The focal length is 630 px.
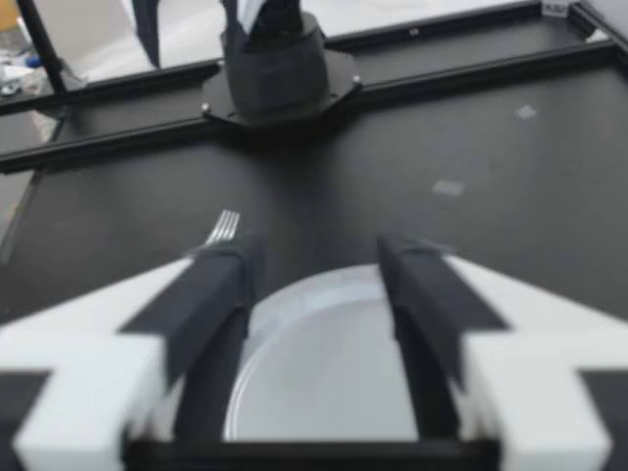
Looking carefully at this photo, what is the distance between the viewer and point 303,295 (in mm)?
514

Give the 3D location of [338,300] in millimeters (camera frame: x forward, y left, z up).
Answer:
(511, -22, -46)

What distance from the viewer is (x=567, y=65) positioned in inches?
30.53

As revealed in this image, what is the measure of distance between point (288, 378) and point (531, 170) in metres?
0.33

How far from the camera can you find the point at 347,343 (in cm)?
47.6

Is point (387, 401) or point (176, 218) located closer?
point (387, 401)

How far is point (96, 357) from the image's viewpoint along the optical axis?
0.07 metres

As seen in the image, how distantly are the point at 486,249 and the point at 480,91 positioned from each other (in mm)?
301

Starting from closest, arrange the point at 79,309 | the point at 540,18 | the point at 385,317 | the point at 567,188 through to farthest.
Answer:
1. the point at 79,309
2. the point at 385,317
3. the point at 567,188
4. the point at 540,18

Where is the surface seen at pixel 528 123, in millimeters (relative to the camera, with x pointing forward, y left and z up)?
(687, -239, 133)

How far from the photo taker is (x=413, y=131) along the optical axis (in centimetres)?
71.0

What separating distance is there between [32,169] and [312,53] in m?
0.38

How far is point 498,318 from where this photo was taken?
0.239 feet

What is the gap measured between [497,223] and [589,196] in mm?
90

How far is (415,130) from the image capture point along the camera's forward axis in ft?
2.34

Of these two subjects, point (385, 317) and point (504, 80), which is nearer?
point (385, 317)

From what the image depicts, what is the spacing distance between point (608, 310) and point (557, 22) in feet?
1.90

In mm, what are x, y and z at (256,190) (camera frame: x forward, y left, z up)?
(664, 58, 57)

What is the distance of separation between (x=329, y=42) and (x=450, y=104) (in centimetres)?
26.2

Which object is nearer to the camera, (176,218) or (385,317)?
(385,317)

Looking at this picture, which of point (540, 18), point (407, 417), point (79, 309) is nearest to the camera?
point (79, 309)

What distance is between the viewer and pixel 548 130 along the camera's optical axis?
668 millimetres

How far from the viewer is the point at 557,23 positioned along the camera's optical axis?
0.89 meters
